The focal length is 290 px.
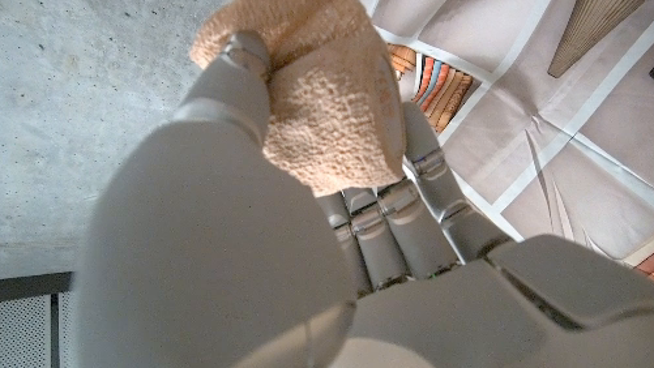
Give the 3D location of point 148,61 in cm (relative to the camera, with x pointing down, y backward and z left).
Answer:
(-29.5, -84.9, 47.2)

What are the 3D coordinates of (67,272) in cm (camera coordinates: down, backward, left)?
(32.2, -120.7, 100.5)

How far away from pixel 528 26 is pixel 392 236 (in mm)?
518

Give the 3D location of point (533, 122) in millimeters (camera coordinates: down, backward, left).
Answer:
(-91, -448, -333)

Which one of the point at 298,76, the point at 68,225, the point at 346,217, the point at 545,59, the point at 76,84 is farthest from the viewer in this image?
the point at 68,225

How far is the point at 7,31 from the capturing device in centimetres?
70.0

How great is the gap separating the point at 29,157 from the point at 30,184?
0.10m

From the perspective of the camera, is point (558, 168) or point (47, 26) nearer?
point (558, 168)

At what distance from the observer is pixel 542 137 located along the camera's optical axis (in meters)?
0.44

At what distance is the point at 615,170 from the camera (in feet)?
1.19

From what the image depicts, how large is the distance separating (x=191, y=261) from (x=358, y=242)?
99 mm

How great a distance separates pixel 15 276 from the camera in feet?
3.66

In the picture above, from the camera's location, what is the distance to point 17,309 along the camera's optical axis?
106.5cm

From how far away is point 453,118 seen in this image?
20.92 inches

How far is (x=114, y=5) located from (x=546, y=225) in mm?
983

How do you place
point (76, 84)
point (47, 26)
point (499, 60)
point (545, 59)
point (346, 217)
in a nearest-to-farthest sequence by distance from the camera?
point (346, 217), point (545, 59), point (499, 60), point (47, 26), point (76, 84)

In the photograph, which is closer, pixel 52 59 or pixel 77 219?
pixel 52 59

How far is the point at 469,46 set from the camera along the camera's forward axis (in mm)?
541

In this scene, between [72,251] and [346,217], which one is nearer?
[346,217]

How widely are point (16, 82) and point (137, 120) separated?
0.24m

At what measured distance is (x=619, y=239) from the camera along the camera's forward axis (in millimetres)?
351

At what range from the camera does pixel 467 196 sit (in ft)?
1.64

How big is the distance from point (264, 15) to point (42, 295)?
1481 millimetres
